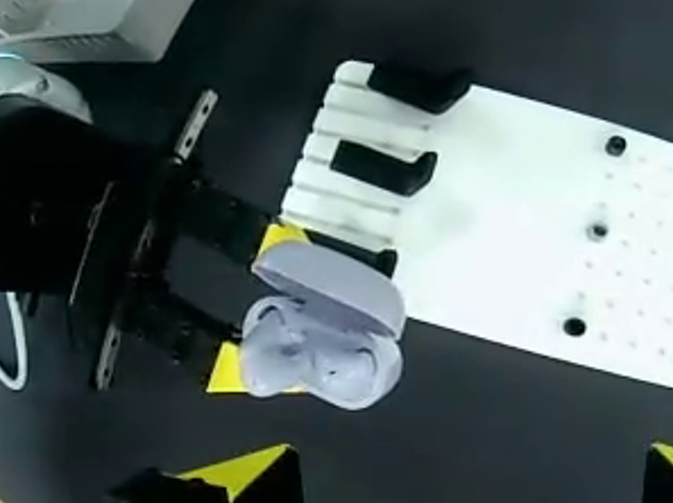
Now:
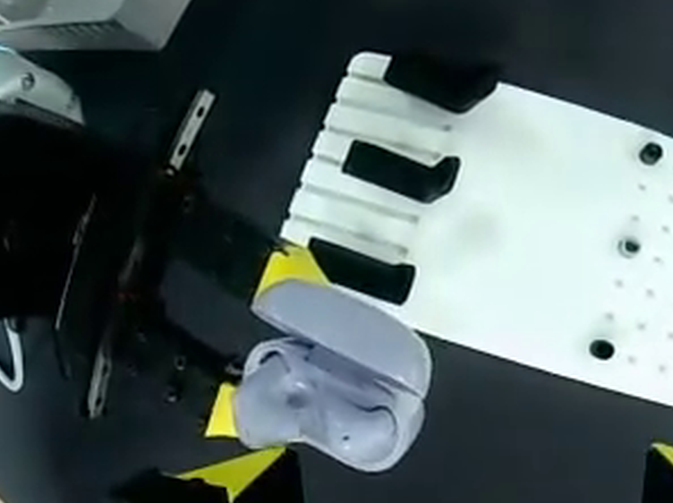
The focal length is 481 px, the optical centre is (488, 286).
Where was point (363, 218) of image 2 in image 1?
[349, 212]
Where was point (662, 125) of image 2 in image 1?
[628, 120]
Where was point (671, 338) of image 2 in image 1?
[640, 315]
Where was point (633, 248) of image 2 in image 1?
[601, 232]
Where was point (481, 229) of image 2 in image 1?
[458, 218]
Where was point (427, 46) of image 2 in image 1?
[406, 53]
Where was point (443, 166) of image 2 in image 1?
[421, 161]
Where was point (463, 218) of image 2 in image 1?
[440, 208]
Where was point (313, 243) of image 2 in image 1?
[305, 230]
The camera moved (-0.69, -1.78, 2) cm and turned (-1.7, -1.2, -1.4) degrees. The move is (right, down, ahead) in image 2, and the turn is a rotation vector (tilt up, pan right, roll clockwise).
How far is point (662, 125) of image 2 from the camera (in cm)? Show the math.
Match in image 1: (628, 120)
Lens distortion: too large to triangulate
Estimated depth: about 28.5 cm
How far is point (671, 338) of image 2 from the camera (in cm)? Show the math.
Match in image 1: (640, 315)
Lens distortion: too large to triangulate
Estimated depth: about 26.4 cm
